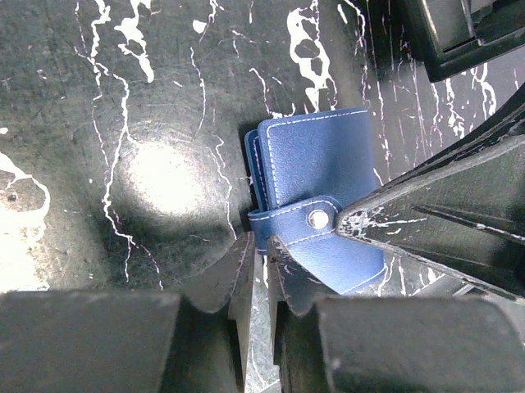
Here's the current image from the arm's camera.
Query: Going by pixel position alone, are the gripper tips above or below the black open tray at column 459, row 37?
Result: In the photo, the gripper tips are below the black open tray at column 459, row 37.
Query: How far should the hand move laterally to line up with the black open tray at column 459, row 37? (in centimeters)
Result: My estimate is 11.2 cm to the right.
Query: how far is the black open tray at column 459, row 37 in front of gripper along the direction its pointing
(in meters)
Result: Roughly 0.104 m ahead of the tips.
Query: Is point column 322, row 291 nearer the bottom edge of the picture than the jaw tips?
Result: Yes.
